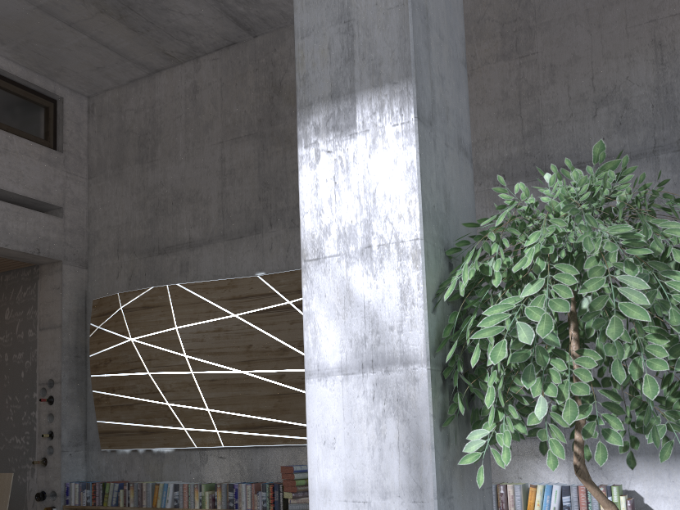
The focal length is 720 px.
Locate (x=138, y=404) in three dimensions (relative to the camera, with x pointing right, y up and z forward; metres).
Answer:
(-1.92, -1.42, 6.69)

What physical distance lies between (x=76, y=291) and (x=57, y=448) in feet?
5.28

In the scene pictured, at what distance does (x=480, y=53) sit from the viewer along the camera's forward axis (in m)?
5.88

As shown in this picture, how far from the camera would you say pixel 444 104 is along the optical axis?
93.1 inches

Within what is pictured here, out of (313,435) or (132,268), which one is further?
(132,268)

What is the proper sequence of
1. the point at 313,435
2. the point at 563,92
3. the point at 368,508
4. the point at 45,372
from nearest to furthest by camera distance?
the point at 368,508 → the point at 313,435 → the point at 563,92 → the point at 45,372

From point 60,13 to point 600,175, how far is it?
5834 mm

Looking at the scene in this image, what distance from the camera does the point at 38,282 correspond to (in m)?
7.48

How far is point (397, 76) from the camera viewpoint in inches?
86.0

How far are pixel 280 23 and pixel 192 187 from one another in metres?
1.72

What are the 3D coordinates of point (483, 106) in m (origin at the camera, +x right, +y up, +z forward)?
(1.12, 1.14, 5.77)

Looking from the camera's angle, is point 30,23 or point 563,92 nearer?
point 563,92

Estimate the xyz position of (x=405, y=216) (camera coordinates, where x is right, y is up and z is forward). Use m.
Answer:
(0.19, 0.11, 2.08)

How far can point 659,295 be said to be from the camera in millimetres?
1843

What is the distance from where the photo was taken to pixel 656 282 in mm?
1898

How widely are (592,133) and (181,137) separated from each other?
393 centimetres

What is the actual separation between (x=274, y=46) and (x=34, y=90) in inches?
103

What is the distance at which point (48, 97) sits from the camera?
305 inches

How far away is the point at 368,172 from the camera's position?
85.5 inches

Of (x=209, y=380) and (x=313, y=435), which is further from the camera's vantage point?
(x=209, y=380)

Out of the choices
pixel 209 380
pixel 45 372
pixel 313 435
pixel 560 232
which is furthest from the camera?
pixel 45 372

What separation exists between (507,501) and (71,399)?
14.9ft

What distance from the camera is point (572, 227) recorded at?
1.98 metres
